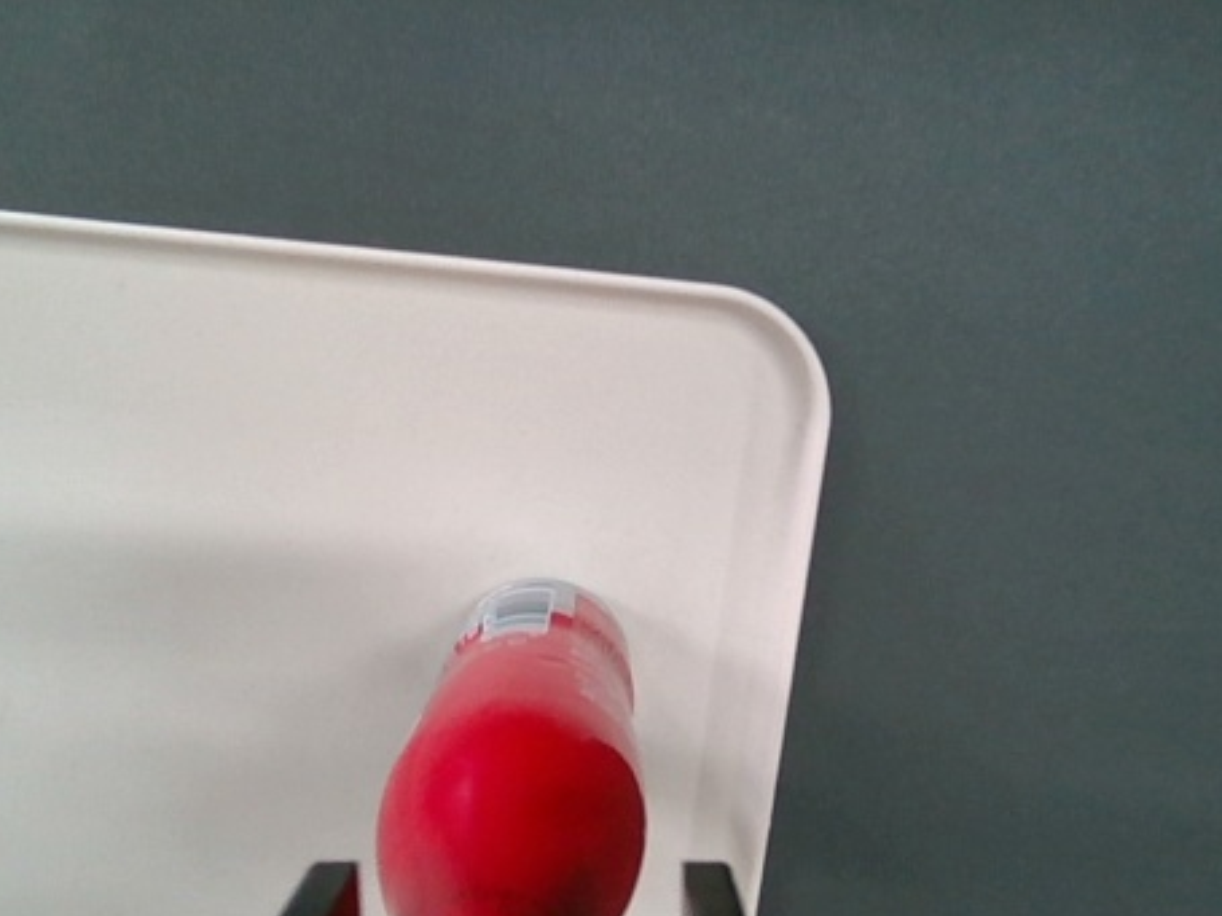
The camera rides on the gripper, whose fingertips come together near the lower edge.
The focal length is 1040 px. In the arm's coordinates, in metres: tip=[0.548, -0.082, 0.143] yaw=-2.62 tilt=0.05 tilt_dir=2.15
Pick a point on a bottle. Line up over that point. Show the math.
Bottle: at (511, 823)
Where the gripper would land: (506, 912)
Offset right in the picture ≈ 0.001 m
Offset up in the picture ≈ 0.014 m
Picture right, in the arm's axes = (cos(yaw), sin(yaw)) = (cos(-2.62), sin(-2.62)) = (-0.867, -0.498)
Picture up, in the arm's axes = (-sin(yaw), cos(yaw)) = (0.498, -0.867)
Move = offset right × picture right + offset up × picture up = 0.001 × (-0.867, -0.498) + 0.014 × (0.498, -0.867) = (0.006, -0.013) m
Goal = tip + move = (0.548, -0.082) + (0.006, -0.013) = (0.554, -0.095) m
Distance to move = √(0.006² + (-0.013)²) = 0.014 m
Lined up to begin with (within 0.02 m)? 0.014 < 0.02, so yes
